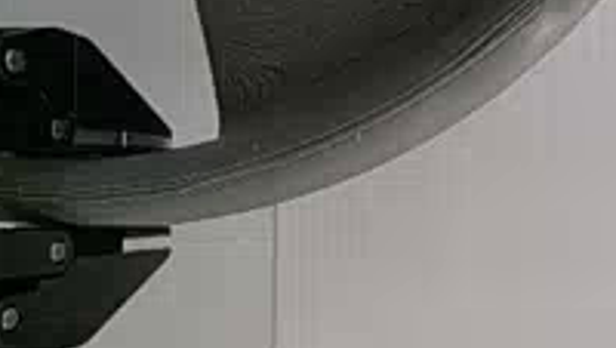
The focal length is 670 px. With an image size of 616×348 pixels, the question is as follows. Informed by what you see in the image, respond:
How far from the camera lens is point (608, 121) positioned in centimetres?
43.1

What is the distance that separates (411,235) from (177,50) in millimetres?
204

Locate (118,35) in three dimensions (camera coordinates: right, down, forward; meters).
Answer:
(-0.126, -0.095, 0.489)

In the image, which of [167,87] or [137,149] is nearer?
[137,149]

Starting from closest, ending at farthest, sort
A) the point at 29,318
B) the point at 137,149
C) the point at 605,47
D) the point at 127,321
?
the point at 29,318 → the point at 137,149 → the point at 605,47 → the point at 127,321

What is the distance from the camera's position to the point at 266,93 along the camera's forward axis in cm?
14.4

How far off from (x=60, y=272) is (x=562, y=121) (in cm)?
38.1

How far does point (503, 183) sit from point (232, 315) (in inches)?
8.07

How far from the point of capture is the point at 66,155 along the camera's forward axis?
136 millimetres

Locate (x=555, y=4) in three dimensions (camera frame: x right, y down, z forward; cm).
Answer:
(4.4, -3.1, 11.4)

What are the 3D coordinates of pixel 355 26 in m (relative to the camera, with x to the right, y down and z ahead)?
(0.010, -0.031, 0.140)

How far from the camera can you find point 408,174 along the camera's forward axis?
45.2 cm

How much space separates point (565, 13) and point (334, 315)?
1.193 ft

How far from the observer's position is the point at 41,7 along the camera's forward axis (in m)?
0.50

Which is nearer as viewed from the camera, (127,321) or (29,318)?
(29,318)

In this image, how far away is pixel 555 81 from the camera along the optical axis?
1.438 ft

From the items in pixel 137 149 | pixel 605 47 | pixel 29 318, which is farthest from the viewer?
pixel 605 47

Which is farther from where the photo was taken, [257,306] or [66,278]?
[257,306]

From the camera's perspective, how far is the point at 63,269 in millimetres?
128

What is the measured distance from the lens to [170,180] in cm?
12.9

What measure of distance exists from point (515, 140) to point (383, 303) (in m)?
0.14

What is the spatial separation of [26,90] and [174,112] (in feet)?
1.16

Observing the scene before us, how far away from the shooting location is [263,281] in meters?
0.46
